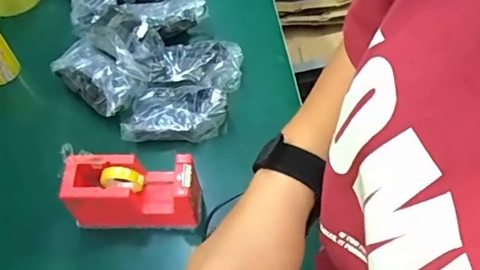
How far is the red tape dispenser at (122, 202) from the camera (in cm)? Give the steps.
Edges: (58, 192), (201, 192)
Physical span: about 15.1 cm
Apparent span = 201 - 58 = 143 px
Focal length: about 480 px
Distance = focal length * physical span / apparent span = 480 * 15.1 / 143 = 50.7 cm
